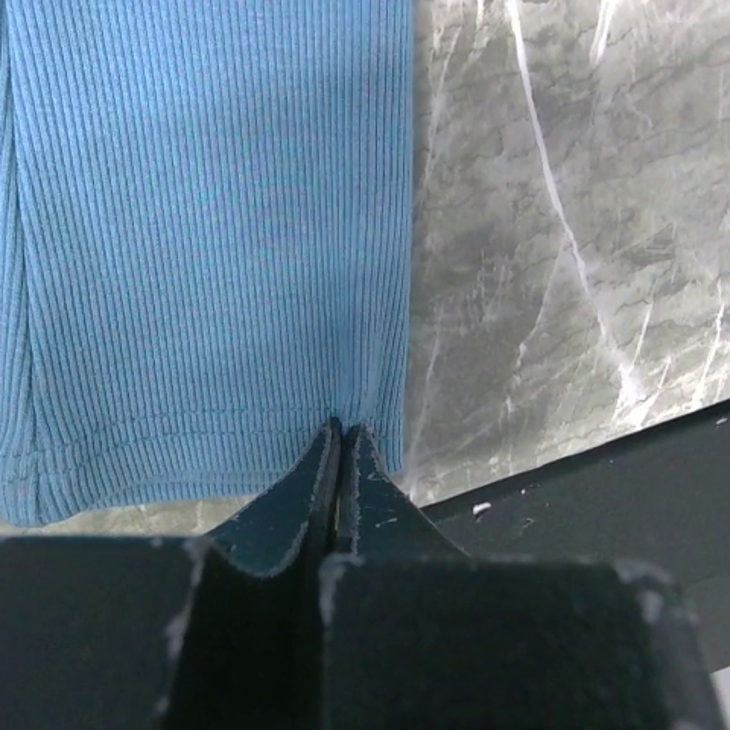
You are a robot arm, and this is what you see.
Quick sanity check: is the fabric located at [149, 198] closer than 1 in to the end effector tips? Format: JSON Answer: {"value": false}
